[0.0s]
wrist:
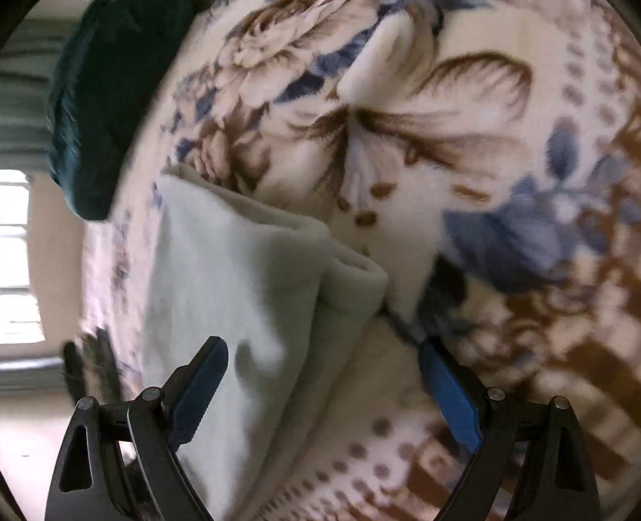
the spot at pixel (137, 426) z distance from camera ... 47mm
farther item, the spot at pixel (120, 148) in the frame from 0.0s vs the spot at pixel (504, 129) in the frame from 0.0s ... the spot at pixel (120, 148) in the frame from 0.0s
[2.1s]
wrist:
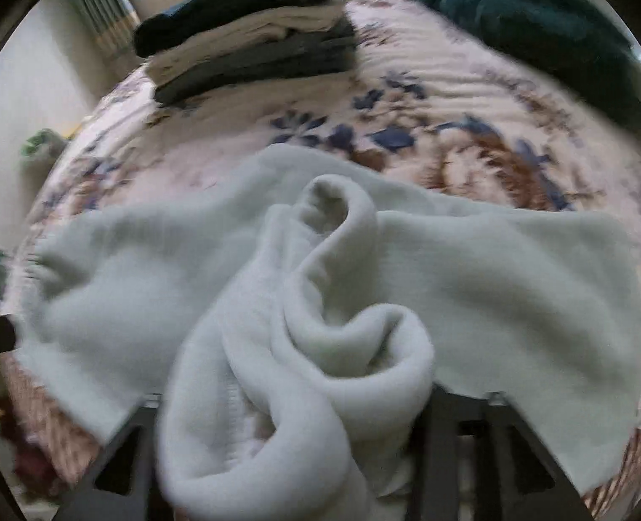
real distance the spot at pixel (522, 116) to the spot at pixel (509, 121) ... 41mm
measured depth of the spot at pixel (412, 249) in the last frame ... 128mm
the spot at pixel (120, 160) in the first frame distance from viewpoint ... 429mm
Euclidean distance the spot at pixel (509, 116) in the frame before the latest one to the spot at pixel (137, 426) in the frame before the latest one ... 154mm
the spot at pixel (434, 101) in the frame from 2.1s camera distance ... 247mm
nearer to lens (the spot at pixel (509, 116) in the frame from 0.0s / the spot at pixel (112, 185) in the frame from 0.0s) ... the spot at pixel (509, 116) in the frame from 0.0s
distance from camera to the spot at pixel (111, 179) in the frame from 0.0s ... 434mm
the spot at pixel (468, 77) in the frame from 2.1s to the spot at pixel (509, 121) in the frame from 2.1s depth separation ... 48mm
